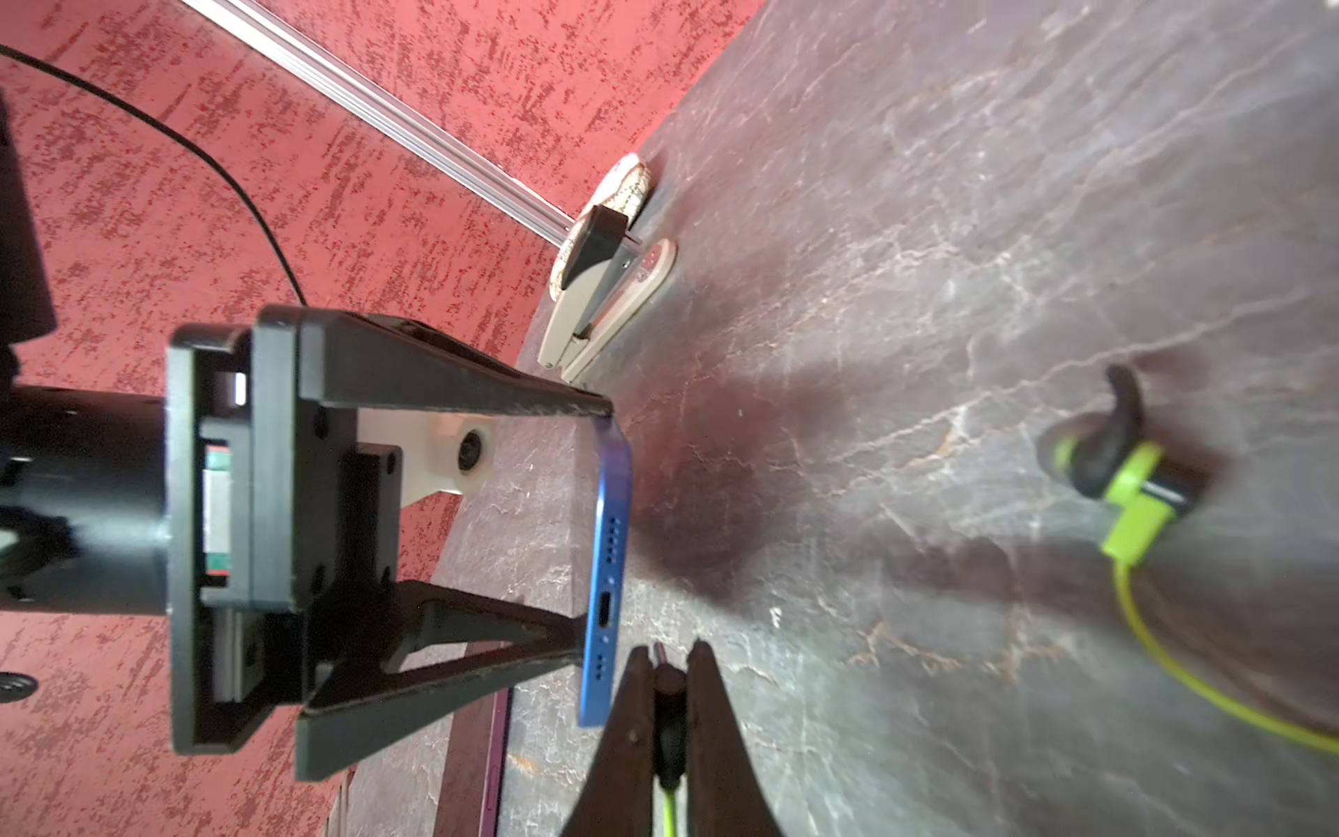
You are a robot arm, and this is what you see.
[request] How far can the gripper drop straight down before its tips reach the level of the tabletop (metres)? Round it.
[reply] 0.06 m.
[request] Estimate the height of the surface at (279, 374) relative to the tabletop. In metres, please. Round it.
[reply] 0.15 m.
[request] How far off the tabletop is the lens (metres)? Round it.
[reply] 0.12 m.
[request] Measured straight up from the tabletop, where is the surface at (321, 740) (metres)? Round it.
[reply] 0.10 m.
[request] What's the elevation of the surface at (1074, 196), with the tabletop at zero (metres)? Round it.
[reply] 0.00 m.
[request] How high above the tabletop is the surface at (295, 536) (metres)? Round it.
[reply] 0.13 m.
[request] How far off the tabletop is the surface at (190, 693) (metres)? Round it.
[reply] 0.13 m.
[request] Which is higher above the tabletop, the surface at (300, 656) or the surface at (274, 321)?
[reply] The surface at (274, 321).
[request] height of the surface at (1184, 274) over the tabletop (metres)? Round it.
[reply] 0.00 m.
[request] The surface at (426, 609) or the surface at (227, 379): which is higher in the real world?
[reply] The surface at (227, 379).
